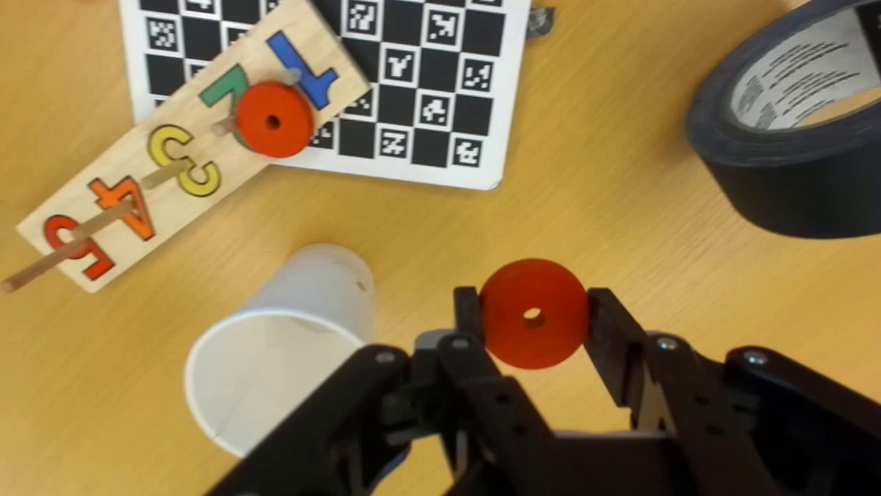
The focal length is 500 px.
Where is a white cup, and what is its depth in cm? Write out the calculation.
Position in the image: (320, 290)
Edges: (196, 419), (368, 266)
Apparent size = sqrt((368 - 196)^2 + (419 - 266)^2) = 230 px
Real size: about 12.2 cm
Depth = focal length * real size / apparent size = 500 * 12.2 / 230 = 26.5 cm
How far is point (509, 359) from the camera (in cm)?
16.5
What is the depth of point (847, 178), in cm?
19.7
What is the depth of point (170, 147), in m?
0.26
